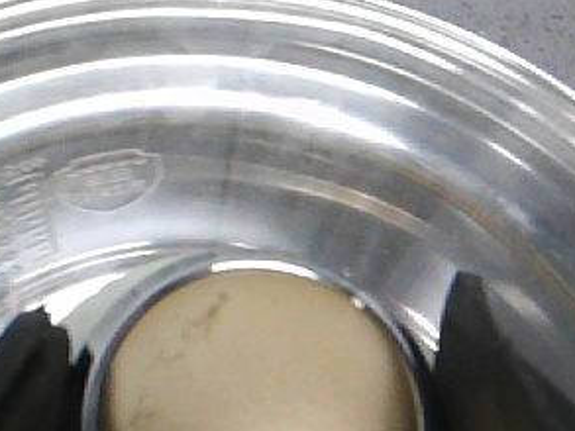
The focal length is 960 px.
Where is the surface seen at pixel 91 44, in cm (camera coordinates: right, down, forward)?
(-4.5, -4.0, 22.1)

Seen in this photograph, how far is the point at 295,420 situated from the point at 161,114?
0.130m

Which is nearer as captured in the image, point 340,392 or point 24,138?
point 340,392

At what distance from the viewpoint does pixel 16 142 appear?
220 mm

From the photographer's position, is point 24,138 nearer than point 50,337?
No

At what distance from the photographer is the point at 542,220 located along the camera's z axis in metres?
0.223

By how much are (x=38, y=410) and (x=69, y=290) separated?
0.463 feet

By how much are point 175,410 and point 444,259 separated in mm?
134

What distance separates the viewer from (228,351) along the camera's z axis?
112 millimetres

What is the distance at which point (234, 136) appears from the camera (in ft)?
0.751

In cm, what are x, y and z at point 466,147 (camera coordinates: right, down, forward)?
(4.2, -1.6, 22.5)

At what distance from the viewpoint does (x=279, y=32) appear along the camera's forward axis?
0.733ft

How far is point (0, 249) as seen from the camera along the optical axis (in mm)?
230

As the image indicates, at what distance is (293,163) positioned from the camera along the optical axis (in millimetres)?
232

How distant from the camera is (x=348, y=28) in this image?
0.732 feet

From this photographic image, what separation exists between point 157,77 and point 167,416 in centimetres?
12.9

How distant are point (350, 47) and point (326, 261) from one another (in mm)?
53

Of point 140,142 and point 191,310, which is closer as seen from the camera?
point 191,310

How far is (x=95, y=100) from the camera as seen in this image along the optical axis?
0.222 metres

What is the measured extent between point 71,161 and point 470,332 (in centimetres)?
13.6

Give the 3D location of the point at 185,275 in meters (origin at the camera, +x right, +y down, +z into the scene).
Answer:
(-0.012, 0.007, 0.117)
